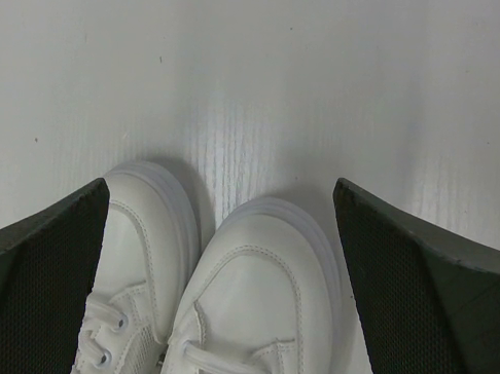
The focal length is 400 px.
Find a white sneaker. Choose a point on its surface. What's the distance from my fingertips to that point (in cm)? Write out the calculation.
Where the fingertips would meet: at (219, 188), depth: about 14.9 cm
White sneaker: at (259, 310), depth: about 19.6 cm
Ahead = object depth - fingertip depth = 19.6 - 14.9 = 4.7 cm
Right of the fingertips: about 1.9 cm
Down from the fingertips: about 6.7 cm
Distance = sqrt(ahead^2 + right^2 + down^2) = sqrt(4.7^2 + 1.9^2 + 6.7^2) = 8.4 cm
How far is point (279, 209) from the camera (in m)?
0.22
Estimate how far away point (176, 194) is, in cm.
24.1
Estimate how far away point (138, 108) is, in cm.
27.4
